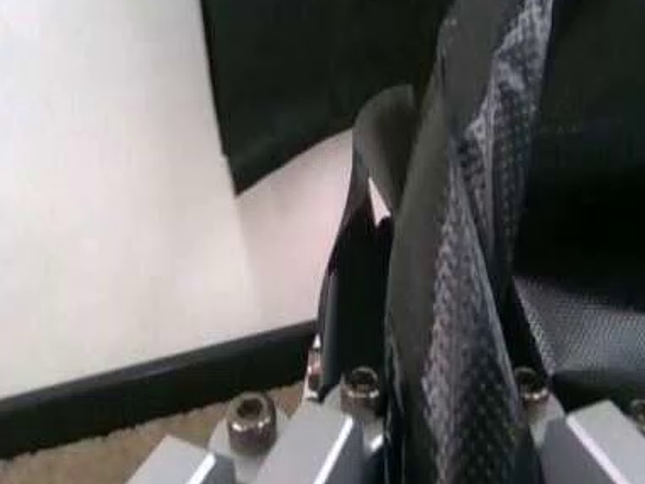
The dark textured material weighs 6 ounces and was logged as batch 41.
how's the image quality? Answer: Soft and a bit blurry, low resolution.
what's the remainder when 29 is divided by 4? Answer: The remainder is 1, since 4 times 7 is 28.
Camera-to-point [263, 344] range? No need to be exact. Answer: 499 millimetres
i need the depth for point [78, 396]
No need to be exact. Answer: 466 millimetres
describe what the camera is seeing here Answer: Close-up of dark, flexible material hanging and folded right in front of the gripper, with a textured mesh-like pattern on part of it. Behind it is a plain white surface with a dark strip along its bottom edge and a patch of tan floor. Grey gripper parts with metal bolts show along the bottom.
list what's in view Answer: Folded dark material with a textured part, a white surface, a dark strip, a tan floor, and grey gripper parts with bolts.
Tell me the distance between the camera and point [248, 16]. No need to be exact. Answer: 316 millimetres
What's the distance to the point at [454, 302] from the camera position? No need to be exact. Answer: 88 millimetres
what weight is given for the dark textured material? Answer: It's given as 6 ounces.
